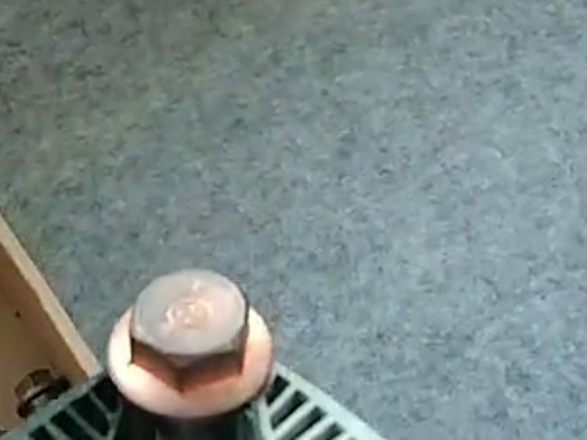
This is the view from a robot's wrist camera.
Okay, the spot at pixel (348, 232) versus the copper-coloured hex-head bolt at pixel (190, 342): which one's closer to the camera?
The copper-coloured hex-head bolt at pixel (190, 342) is closer.
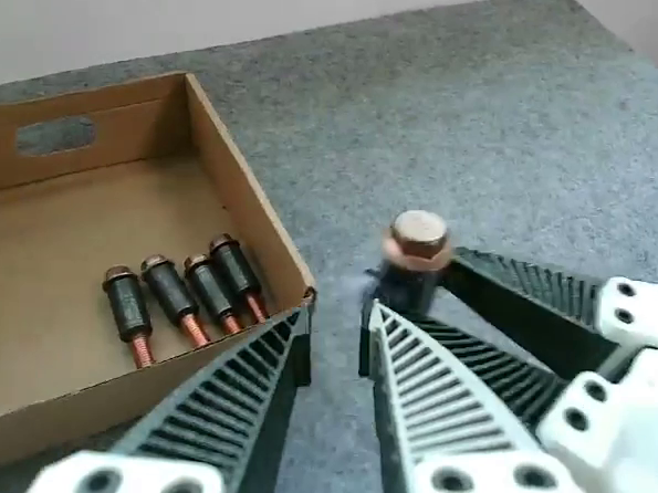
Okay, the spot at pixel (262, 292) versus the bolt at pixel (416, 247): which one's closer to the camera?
The bolt at pixel (416, 247) is closer.
